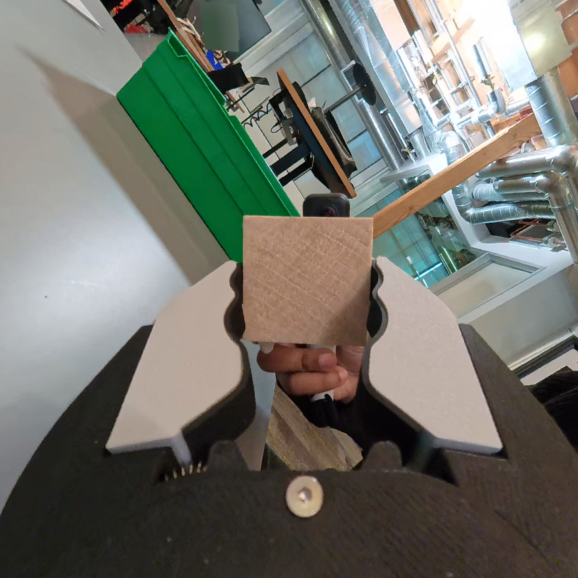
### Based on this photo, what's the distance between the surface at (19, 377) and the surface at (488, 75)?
339.2 cm

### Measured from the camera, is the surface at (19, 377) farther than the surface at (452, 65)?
no

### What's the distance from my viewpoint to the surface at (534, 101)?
218.4 cm

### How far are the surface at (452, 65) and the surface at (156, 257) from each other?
519.0 cm

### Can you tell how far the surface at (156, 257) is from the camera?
26.6 cm

